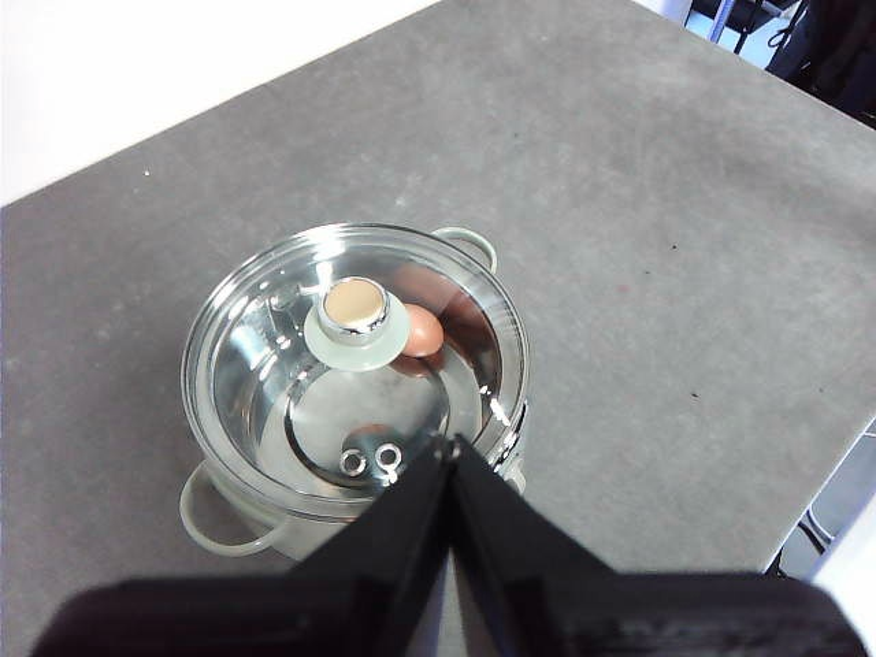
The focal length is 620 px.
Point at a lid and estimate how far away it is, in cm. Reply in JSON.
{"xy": [308, 403], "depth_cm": 54.7}
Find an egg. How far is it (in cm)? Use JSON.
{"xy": [427, 334], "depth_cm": 52.2}
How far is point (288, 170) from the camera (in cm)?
73.6
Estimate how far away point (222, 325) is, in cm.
45.6
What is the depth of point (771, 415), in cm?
58.4
